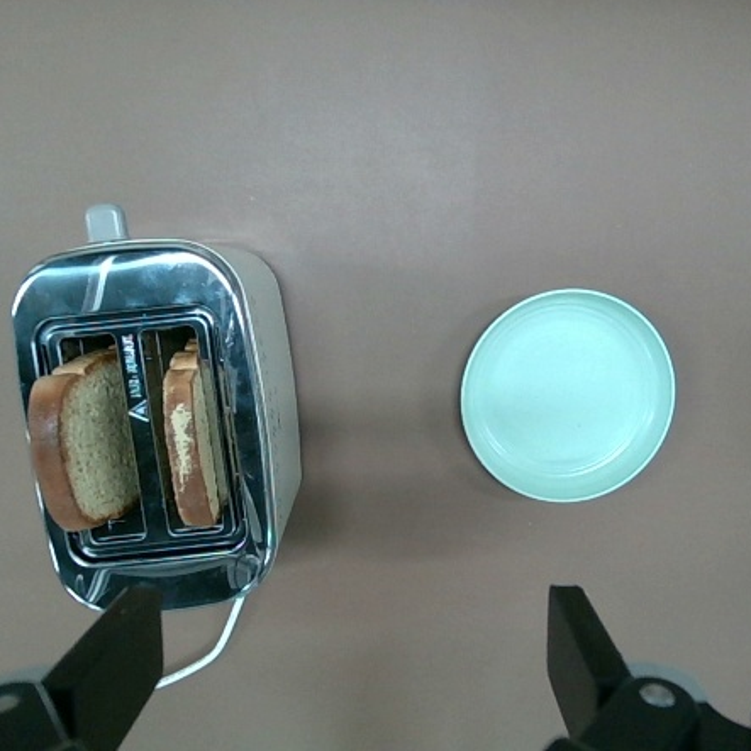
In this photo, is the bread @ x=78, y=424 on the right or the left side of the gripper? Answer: left
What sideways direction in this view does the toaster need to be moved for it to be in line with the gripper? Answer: right
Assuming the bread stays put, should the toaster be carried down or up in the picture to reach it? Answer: down
